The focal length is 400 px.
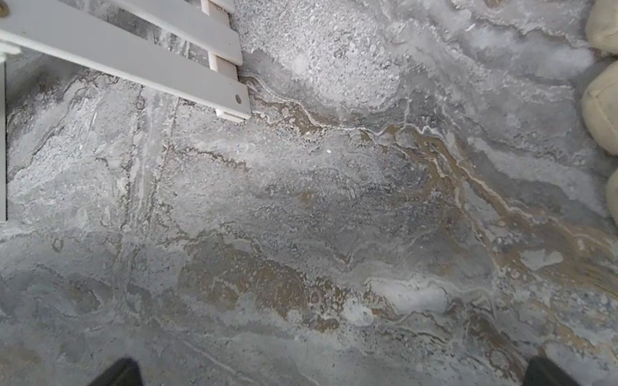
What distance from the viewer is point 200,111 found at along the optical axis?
0.920 feet

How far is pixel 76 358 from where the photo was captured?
0.328 metres

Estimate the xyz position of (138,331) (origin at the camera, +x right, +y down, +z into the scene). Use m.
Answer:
(-0.118, 0.089, 0.296)

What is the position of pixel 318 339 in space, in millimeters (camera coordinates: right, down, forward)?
(6, 74, 226)

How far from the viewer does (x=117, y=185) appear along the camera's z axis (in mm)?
318

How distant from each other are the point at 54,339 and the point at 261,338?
7.98 inches

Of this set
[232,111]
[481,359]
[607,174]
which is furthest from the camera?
[232,111]

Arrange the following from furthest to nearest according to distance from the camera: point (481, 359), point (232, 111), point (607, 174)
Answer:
point (232, 111) > point (481, 359) > point (607, 174)

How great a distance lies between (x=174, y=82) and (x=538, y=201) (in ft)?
0.601

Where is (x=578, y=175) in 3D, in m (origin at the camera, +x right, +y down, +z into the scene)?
(0.118, -0.007, 0.165)

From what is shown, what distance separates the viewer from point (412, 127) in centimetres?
20.3

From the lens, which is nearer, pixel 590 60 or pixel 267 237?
pixel 590 60

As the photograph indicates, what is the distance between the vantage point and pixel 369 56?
0.218m

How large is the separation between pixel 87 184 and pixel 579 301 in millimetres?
346

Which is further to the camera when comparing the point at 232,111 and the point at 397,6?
the point at 232,111

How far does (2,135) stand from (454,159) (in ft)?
1.393

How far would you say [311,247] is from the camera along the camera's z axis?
0.231 meters

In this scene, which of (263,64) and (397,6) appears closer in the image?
(397,6)

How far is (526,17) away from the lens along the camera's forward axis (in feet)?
0.570

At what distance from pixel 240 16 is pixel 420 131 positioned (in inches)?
5.80

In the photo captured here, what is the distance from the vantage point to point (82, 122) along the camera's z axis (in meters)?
0.346

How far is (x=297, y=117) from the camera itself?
9.45 inches

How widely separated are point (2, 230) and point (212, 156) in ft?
0.842
